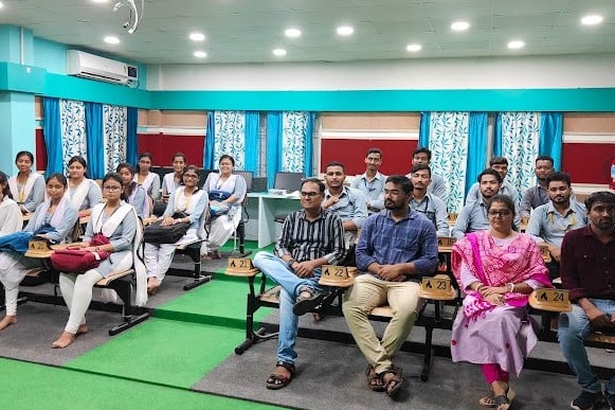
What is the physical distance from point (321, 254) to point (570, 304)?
161cm

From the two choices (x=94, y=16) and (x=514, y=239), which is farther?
(x=94, y=16)

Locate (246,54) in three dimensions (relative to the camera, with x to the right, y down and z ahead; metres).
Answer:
(-0.96, -2.34, 7.95)

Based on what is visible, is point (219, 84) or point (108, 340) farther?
point (219, 84)

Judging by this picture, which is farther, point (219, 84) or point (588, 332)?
point (219, 84)

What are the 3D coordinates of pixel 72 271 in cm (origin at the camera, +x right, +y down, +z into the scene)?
(-180, 51, 392)

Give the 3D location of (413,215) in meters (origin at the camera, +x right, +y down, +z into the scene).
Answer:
(0.73, 0.07, 3.56)

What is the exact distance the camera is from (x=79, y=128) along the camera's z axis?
7.72 m

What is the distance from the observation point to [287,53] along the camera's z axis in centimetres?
779

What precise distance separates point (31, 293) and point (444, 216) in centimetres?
401

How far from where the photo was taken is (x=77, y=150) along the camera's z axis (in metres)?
7.69

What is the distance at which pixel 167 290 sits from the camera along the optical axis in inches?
205

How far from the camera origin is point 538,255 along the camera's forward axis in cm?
319

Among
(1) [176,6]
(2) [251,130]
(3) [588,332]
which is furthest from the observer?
(2) [251,130]

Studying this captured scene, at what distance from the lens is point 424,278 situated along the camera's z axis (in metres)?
3.22

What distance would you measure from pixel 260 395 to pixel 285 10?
12.6ft

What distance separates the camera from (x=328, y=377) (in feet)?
11.1

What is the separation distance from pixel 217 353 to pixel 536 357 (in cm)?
226

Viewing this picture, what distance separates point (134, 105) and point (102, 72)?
1.02m

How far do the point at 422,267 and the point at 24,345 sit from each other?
296 centimetres

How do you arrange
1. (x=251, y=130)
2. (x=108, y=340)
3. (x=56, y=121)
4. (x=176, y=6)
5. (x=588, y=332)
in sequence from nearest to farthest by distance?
(x=588, y=332) < (x=108, y=340) < (x=176, y=6) < (x=56, y=121) < (x=251, y=130)

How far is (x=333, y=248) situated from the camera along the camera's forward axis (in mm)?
3762

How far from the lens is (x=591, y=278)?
3123mm
